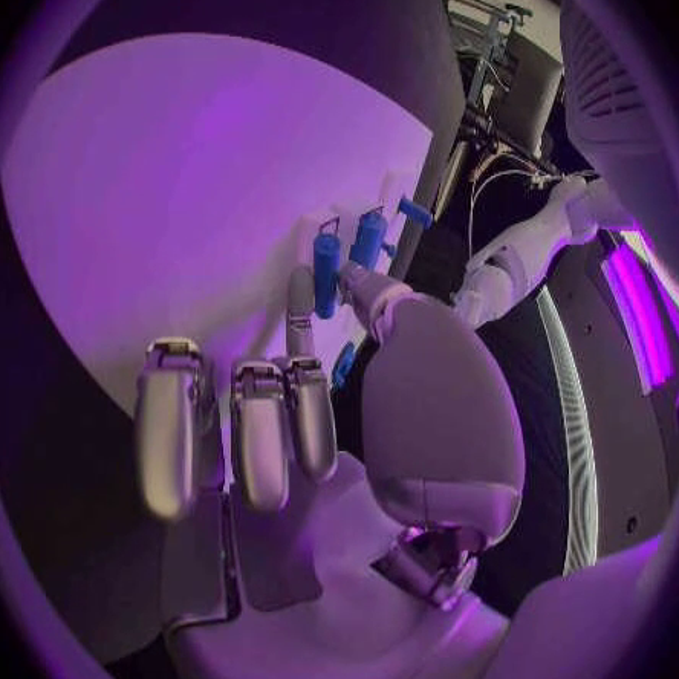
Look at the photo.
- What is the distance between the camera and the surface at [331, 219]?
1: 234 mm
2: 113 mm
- 2: 113 mm
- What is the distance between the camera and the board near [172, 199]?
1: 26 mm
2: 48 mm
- 2: 48 mm
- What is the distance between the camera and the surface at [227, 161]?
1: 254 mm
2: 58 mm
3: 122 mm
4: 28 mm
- 2: 58 mm
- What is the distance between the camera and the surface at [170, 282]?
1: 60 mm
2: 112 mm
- 1: 60 mm
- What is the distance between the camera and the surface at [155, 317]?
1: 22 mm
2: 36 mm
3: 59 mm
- 3: 59 mm
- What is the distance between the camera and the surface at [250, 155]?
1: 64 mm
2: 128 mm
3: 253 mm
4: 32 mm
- 1: 64 mm
